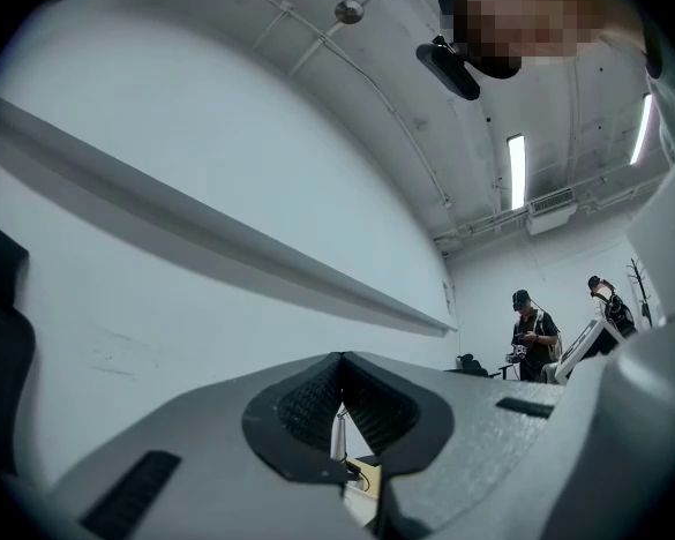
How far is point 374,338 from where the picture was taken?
~45.1 in
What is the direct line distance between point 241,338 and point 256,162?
~27.8 in
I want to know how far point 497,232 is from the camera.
~113.9 in
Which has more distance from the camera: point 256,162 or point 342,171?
Point 342,171
